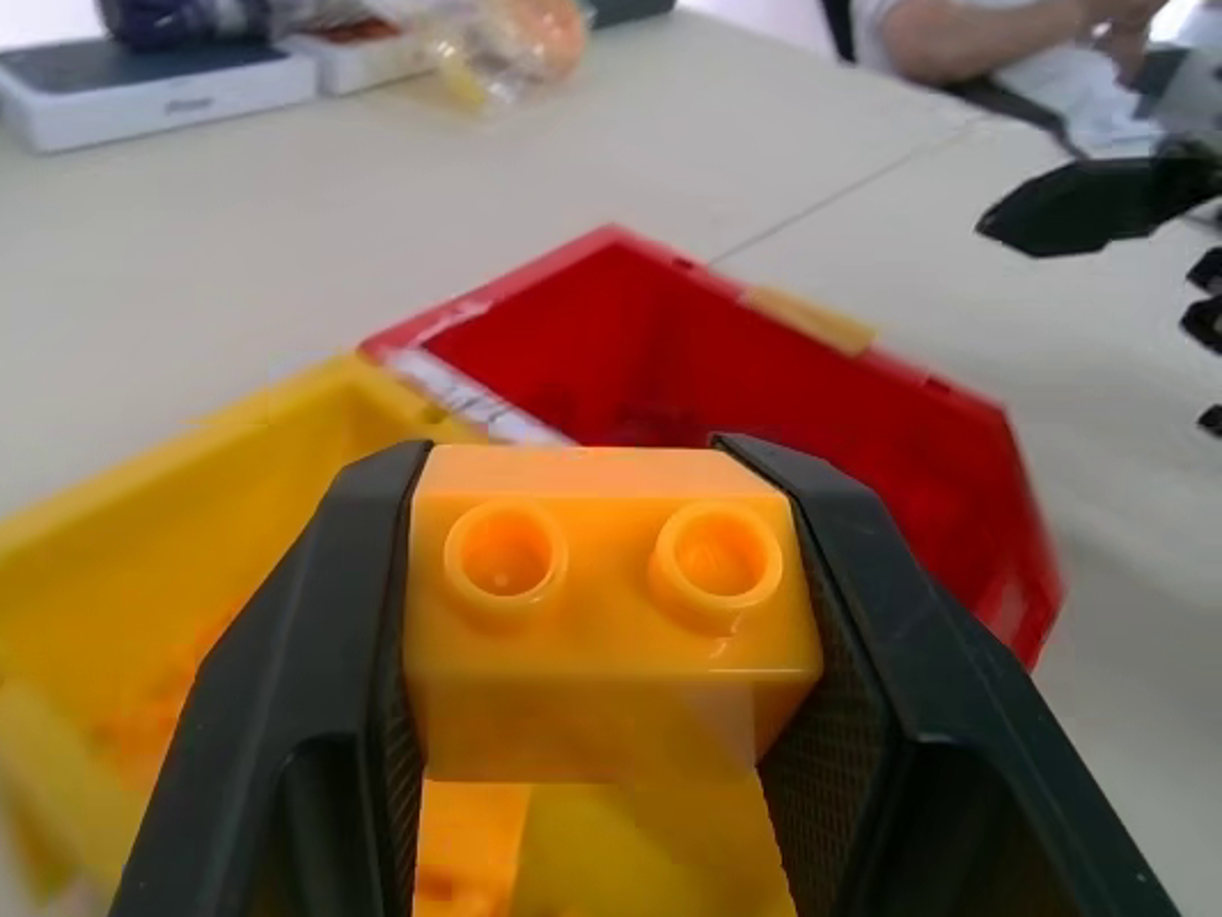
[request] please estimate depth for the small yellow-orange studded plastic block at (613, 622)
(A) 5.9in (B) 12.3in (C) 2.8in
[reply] C
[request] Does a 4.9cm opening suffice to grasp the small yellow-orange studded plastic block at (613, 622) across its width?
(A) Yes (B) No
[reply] A
